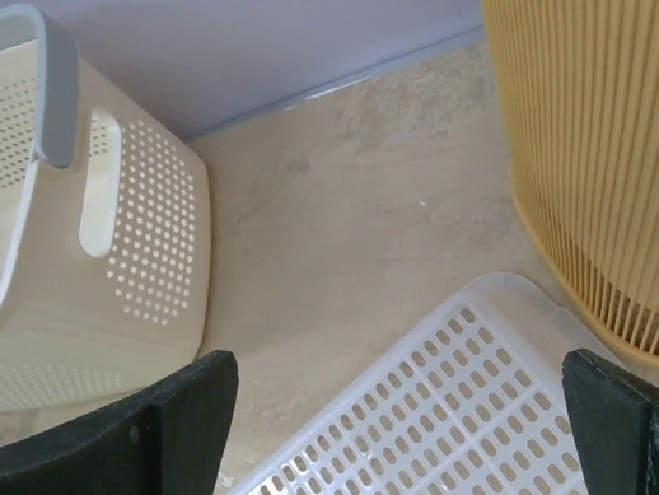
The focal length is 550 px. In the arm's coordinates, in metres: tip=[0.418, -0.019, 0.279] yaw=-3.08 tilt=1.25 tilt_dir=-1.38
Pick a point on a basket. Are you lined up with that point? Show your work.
Basket: at (32, 204)
Going straight down, the gripper lands at: (507, 424)
Gap right in the picture: about -0.262 m
Gap up in the picture: about 0.129 m
Picture right, in the arm's axes = (cos(yaw), sin(yaw)) = (cos(-3.08), sin(-3.08)) = (-0.998, -0.062)
Picture up, in the arm's axes = (-sin(yaw), cos(yaw)) = (0.062, -0.998)
Move = gap right * picture right + gap up * picture up = -0.262 * (-0.998, -0.062) + 0.129 * (0.062, -0.998) = (0.269, -0.112) m
Target = tip + move = (0.418, -0.019) + (0.269, -0.112) = (0.687, -0.131) m
Length of the move = sqrt(0.269^2 + (-0.112)^2) = 0.291 m
Lined up (within 0.02 m)? 0.291 >= 0.02, so no
